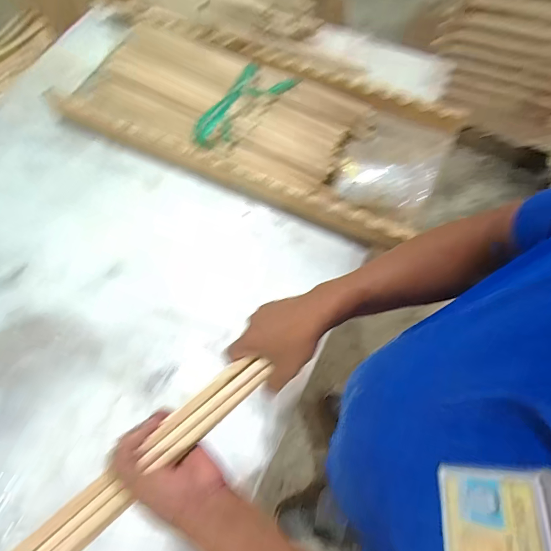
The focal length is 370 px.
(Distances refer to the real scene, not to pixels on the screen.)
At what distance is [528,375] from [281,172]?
0.640 meters

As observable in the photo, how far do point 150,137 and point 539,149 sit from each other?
5.355 feet

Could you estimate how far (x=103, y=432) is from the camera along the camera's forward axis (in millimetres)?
623

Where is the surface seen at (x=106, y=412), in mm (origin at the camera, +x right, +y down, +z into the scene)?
(-289, 235, 640)

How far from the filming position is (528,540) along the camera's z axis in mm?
168

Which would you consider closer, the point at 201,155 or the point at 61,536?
the point at 61,536

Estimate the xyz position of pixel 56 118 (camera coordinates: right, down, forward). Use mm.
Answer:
(-521, -372, 889)

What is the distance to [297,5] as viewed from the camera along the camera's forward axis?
92.3 cm

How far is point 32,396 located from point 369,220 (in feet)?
2.228

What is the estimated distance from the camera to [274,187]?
76.2 cm

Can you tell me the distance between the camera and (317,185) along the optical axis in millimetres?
759

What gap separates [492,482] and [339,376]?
1254 mm

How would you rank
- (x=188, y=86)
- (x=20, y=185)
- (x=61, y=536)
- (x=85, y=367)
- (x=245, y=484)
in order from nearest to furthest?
(x=61, y=536)
(x=245, y=484)
(x=85, y=367)
(x=20, y=185)
(x=188, y=86)

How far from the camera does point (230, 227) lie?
0.773 metres

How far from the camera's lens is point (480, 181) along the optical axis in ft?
5.519

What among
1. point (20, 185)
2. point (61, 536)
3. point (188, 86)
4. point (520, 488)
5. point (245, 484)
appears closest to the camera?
point (520, 488)

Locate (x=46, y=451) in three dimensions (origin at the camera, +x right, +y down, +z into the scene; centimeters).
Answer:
(-37.2, 28.5, 60.8)

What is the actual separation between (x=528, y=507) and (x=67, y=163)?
2.987ft

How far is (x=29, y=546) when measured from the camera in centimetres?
35.4

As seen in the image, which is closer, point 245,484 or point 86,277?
point 245,484

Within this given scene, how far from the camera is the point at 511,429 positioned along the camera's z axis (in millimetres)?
190

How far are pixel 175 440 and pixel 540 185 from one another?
1.876 meters
